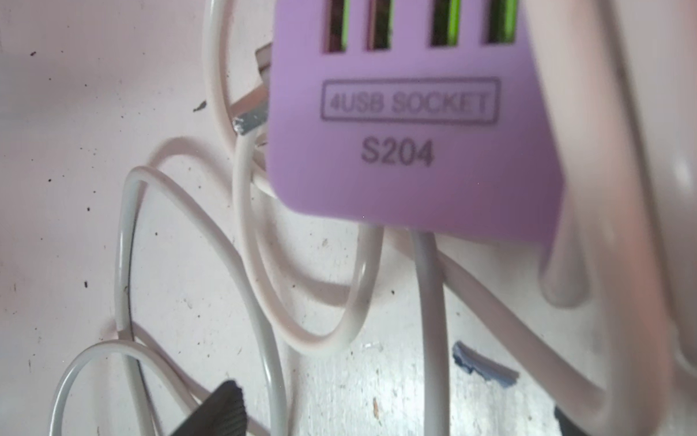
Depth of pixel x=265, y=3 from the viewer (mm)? The camera is 165 mm from pixel x=265, y=3.
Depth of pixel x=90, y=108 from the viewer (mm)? The camera is 269 mm from pixel x=90, y=108.
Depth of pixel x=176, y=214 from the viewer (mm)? The camera is 221 mm from pixel x=176, y=214.
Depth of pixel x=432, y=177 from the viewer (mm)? The camera is 69 mm from pixel x=432, y=177.
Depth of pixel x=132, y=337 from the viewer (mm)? The camera is 263 mm from pixel x=132, y=337.
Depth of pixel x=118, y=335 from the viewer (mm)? The camera is 261 mm from pixel x=118, y=335.
